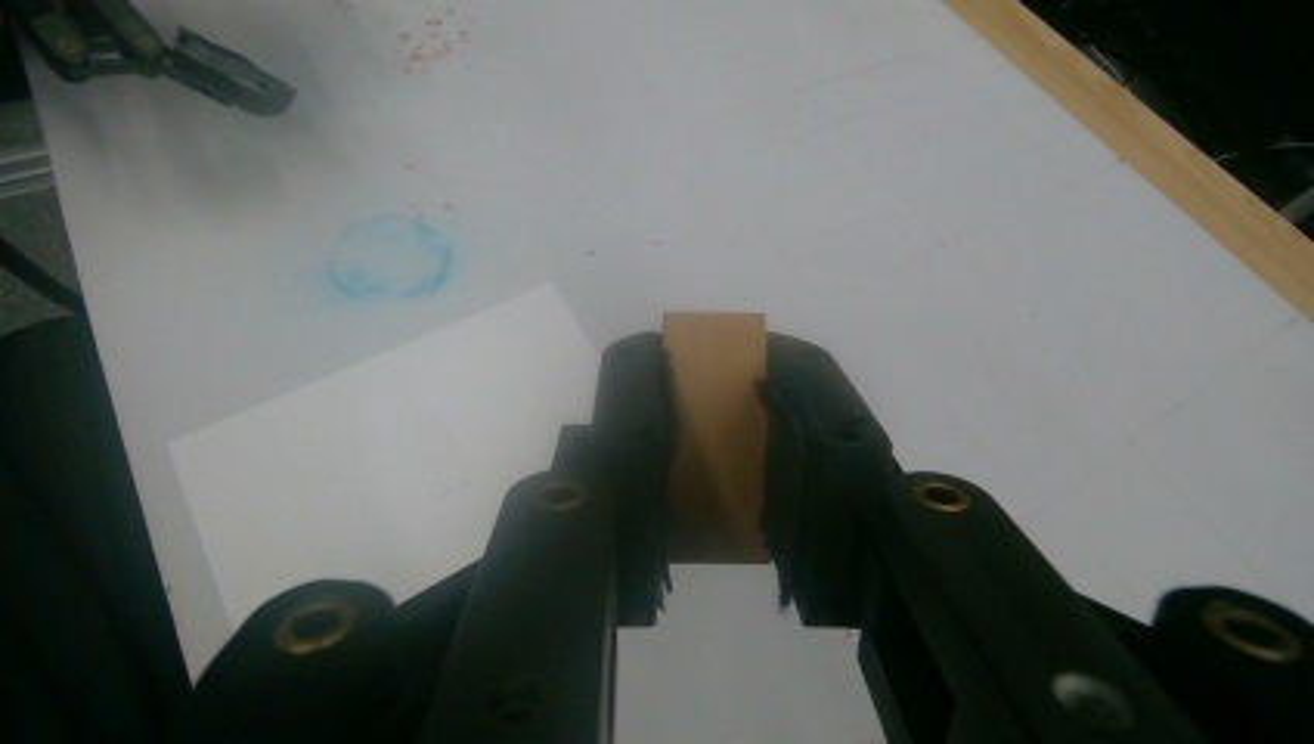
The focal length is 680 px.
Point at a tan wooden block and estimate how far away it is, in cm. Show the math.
Location: (714, 444)
Endpoints: (714, 314), (717, 562)
Apparent size = √((717 − 714)² + (562 − 314)²) = 248 px
Actual size ≈ 3.6 cm
Depth = focal length × actual size ÷ apparent size = 680 × 3.6 ÷ 248 = 9.9 cm
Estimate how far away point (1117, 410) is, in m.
0.29
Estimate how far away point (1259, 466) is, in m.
0.29
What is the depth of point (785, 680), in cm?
21.8
